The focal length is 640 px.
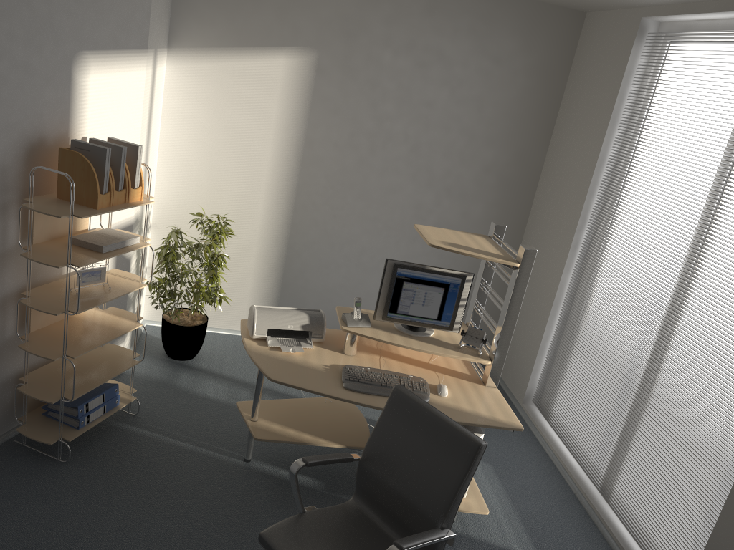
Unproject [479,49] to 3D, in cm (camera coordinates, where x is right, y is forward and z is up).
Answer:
(85, 480, 170)

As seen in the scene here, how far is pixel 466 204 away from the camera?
5209 millimetres

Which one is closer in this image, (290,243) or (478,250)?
(478,250)

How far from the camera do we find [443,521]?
2.44m

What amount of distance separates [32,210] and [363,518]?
2.13 m

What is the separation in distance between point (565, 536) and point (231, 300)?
302 centimetres

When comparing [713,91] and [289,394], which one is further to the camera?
[289,394]

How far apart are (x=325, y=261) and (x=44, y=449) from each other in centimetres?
247

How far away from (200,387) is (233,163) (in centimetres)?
169

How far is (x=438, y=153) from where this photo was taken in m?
5.03

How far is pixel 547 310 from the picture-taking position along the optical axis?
15.7 ft

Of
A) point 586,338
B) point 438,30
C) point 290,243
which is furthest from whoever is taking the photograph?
point 290,243

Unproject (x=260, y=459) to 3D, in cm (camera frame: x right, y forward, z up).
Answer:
(-63, 377, -110)

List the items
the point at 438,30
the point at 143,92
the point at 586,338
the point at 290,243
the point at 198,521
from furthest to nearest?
the point at 290,243 → the point at 438,30 → the point at 586,338 → the point at 143,92 → the point at 198,521

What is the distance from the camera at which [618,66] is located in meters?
4.29

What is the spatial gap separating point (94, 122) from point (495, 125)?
9.70 ft

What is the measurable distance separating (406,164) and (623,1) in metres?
1.86

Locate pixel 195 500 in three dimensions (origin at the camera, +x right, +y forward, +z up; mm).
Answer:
(-902, 3341, -1185)

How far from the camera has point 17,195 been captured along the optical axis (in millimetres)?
3133

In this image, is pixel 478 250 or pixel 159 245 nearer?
pixel 478 250

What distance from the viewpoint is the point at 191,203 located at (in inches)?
192

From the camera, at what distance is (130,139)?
3.81m

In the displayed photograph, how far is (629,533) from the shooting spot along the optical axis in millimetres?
3629
